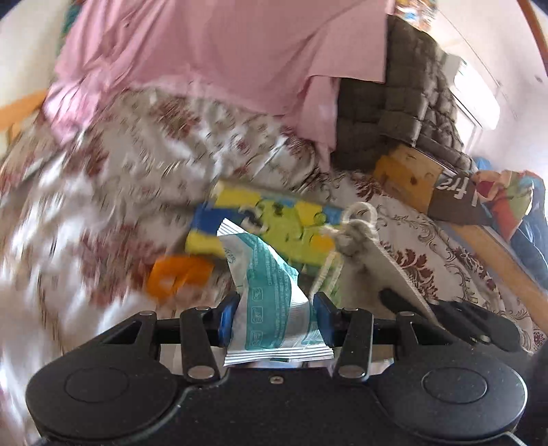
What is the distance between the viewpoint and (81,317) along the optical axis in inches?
8.90

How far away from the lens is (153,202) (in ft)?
1.486

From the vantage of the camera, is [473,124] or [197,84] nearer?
[197,84]

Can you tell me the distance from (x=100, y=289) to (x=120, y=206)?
178mm

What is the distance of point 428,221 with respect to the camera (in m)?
0.589

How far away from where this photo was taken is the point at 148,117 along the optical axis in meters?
0.555

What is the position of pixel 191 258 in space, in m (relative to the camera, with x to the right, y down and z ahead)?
(-0.125, 0.033, 0.361)

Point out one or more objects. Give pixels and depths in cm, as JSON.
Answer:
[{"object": "orange cup", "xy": [178, 274], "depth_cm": 33.3}, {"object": "floral bedspread", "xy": [130, 164], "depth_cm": 47.0}]

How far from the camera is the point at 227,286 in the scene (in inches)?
14.55

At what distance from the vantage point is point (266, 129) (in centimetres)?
69.0

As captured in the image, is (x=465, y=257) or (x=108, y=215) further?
(x=465, y=257)

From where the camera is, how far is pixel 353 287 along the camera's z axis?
245 mm

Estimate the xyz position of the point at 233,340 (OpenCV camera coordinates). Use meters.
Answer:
(-0.021, 0.051, 0.118)

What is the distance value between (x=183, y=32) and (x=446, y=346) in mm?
1067

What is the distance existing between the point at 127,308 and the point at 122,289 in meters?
0.030

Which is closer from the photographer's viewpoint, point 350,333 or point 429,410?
point 429,410

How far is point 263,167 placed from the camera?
640mm

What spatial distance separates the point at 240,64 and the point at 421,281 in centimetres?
94.7
